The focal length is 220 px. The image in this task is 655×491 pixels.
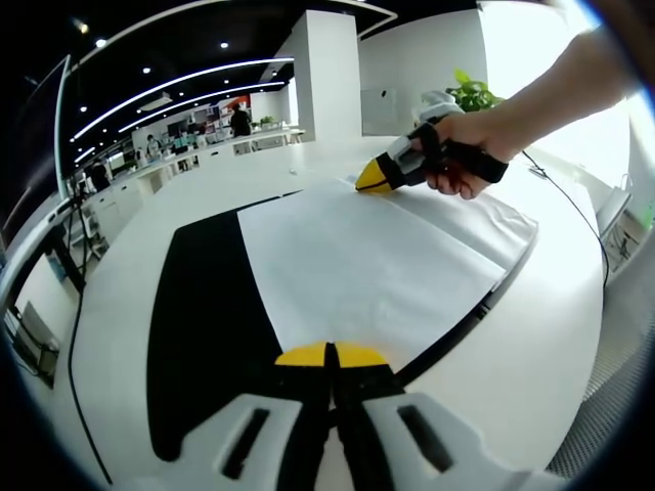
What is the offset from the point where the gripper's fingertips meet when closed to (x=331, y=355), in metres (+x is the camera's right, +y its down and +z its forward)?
(-0.003, -0.004, -0.018)

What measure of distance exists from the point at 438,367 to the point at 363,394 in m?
0.069

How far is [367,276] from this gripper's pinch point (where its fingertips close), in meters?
0.067

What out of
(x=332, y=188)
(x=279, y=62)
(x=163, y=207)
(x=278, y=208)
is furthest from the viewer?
(x=279, y=62)

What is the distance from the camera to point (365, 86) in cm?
297.9

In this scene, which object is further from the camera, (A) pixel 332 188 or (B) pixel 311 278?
(A) pixel 332 188

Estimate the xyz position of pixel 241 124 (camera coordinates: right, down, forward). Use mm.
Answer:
(-1807, -2455, 3611)

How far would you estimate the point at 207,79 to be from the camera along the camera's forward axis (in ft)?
12.205

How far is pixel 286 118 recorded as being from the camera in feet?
17.931

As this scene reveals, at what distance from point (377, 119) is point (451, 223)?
11.506ft

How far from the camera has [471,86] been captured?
0.541m

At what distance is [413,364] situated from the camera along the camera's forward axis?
10.6cm

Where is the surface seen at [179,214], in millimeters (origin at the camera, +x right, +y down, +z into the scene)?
(-291, -60, 341)

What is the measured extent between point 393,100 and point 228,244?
3.369 m

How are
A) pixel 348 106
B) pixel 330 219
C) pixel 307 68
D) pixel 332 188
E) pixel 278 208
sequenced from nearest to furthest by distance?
1. pixel 330 219
2. pixel 278 208
3. pixel 332 188
4. pixel 307 68
5. pixel 348 106

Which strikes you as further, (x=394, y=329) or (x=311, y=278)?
(x=311, y=278)

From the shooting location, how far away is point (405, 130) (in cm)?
271.4

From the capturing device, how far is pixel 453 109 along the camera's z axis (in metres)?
0.206

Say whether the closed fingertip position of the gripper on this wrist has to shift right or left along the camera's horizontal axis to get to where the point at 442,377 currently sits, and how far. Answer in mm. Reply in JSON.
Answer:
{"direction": "right", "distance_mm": 62}

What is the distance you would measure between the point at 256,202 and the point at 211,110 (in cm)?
510.1

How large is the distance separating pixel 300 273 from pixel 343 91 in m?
3.042

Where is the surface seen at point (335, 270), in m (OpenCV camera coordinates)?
(0.004, 0.021, 0.178)

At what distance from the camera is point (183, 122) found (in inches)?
150.46

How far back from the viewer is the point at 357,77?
7.598 ft

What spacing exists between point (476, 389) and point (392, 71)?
12.267 ft

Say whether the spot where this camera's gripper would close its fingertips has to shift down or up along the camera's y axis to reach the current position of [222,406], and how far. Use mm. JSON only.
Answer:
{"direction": "down", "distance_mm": 35}
